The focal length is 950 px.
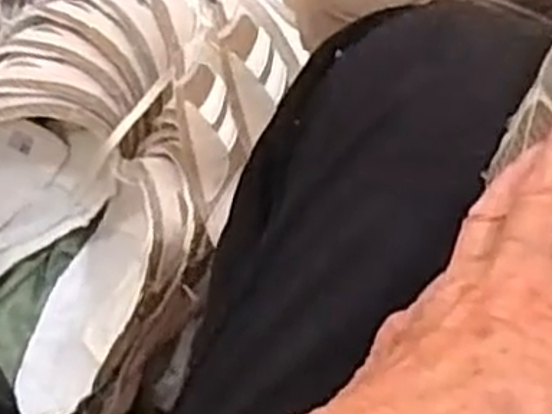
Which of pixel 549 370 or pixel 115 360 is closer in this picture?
pixel 549 370

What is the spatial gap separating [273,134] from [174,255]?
23.1 centimetres

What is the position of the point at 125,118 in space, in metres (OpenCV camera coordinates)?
(-0.124, -0.073, 0.774)

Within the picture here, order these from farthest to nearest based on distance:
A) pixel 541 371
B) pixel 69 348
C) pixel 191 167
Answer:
pixel 69 348, pixel 191 167, pixel 541 371

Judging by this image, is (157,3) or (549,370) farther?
(157,3)

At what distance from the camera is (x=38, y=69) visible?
76.8 centimetres

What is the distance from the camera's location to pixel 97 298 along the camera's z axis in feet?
2.601

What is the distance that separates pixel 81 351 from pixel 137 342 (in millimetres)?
107

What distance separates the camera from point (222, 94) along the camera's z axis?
698 millimetres

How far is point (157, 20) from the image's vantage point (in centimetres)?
81.1

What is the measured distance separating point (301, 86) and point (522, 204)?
16.7cm

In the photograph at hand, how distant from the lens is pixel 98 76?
76.6 cm

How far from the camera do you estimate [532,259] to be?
0.955 feet

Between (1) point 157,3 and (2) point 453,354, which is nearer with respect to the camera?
(2) point 453,354

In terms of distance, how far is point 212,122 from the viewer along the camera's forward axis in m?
0.693

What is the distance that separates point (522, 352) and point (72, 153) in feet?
2.019

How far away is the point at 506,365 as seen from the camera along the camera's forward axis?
0.258 meters

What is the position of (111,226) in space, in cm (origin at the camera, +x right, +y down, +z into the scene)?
(-14.4, 1.7, 81.8)

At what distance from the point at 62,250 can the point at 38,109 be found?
134 mm

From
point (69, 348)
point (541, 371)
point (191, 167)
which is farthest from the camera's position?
point (69, 348)

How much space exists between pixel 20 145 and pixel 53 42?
95mm

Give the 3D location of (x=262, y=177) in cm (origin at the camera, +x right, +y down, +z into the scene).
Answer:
(-0.7, -1.5, 46.6)

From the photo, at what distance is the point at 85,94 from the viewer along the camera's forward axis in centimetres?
75.6
